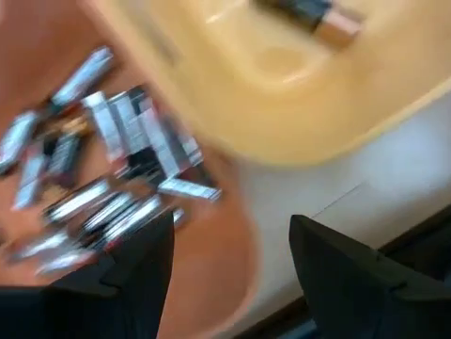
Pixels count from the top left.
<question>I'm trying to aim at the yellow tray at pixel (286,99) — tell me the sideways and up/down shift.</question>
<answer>right 1.1 inches; up 1.5 inches</answer>
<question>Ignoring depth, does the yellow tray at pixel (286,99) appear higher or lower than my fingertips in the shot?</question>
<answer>higher</answer>
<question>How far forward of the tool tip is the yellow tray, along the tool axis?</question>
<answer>1.9 inches</answer>
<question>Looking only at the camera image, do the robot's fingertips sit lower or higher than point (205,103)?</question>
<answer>lower</answer>
